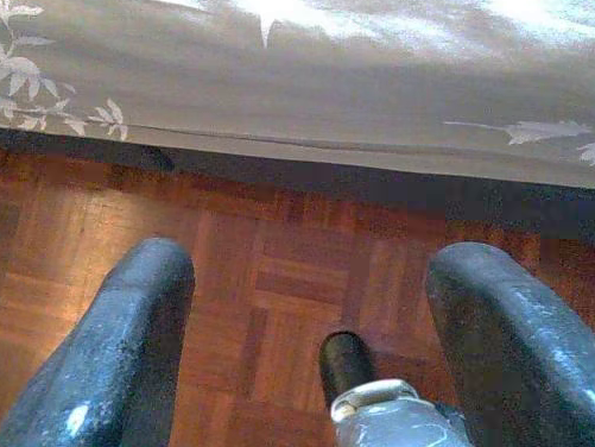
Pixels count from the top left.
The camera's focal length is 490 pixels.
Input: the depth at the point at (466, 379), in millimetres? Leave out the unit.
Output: 89
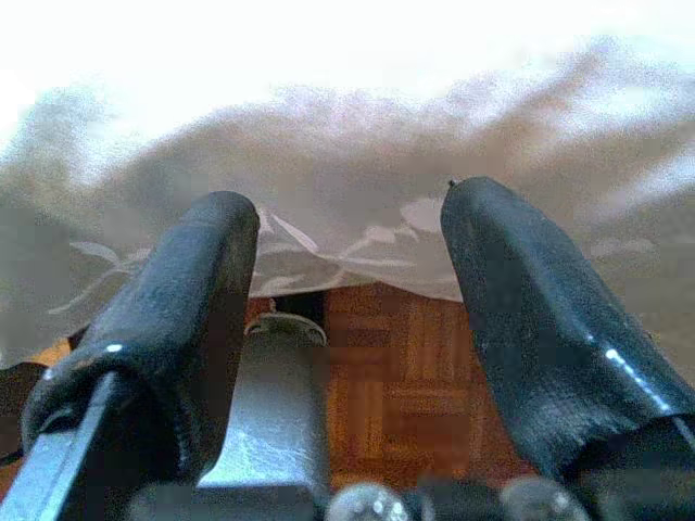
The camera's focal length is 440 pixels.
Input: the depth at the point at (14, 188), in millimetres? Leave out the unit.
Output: 135
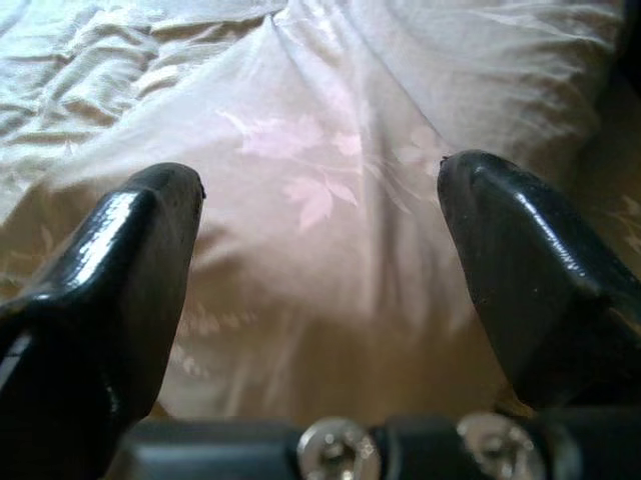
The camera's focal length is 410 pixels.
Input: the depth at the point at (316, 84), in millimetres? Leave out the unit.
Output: 337
